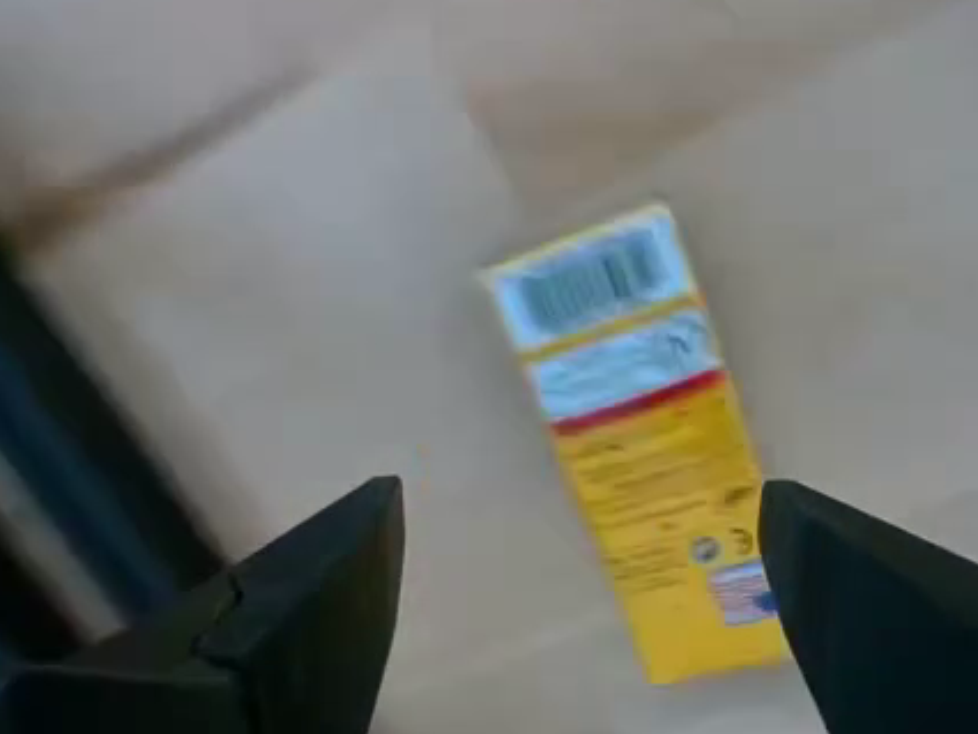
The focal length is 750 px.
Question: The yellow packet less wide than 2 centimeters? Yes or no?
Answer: No

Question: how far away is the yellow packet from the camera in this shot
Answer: ~13.9 centimeters

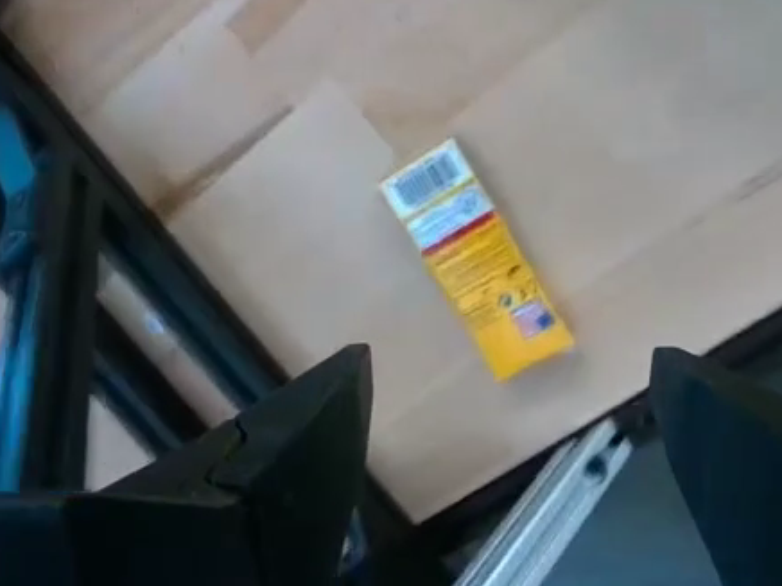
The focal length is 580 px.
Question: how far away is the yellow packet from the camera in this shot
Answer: ~23.3 centimeters

